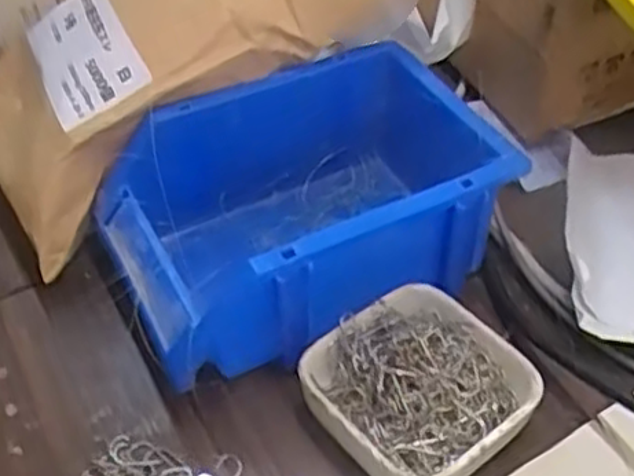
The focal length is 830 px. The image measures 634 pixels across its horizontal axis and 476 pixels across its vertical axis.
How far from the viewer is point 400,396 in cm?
35.6

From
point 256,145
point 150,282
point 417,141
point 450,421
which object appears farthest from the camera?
point 417,141

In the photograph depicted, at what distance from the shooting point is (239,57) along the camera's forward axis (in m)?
0.412

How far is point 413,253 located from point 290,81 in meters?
0.115

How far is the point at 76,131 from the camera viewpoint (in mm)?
399

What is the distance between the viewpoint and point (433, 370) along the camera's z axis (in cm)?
35.6

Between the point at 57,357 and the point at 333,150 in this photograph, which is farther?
the point at 333,150

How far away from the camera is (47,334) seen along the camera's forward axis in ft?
1.349

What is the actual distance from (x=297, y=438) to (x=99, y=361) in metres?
0.102

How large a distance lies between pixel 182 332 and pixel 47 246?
101 mm

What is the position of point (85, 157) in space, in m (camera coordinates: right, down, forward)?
(-0.114, -0.040, 0.408)

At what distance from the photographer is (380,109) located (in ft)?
1.485

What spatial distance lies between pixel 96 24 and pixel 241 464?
229mm

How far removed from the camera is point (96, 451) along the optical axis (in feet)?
1.198

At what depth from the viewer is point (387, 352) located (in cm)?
36.5

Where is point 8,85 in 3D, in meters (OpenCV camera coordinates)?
(-0.171, -0.084, 0.458)

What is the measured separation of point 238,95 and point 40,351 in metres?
0.158

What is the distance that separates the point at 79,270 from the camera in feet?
1.437

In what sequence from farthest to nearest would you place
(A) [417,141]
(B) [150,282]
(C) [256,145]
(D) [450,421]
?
(A) [417,141] > (C) [256,145] > (B) [150,282] > (D) [450,421]

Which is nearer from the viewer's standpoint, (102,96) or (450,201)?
(450,201)

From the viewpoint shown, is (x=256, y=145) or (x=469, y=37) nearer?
(x=256, y=145)

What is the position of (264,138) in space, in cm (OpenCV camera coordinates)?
(-2.8, -5.3, 43.7)

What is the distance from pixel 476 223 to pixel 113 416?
0.187 metres
